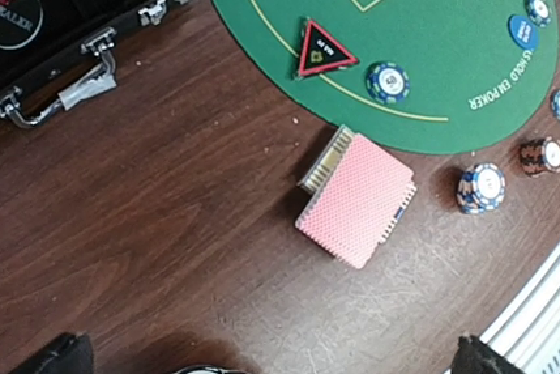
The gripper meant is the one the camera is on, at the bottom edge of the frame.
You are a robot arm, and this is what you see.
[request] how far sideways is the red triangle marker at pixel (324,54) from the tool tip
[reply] 2.1 in to the right
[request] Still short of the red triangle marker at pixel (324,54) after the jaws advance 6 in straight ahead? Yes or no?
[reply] yes
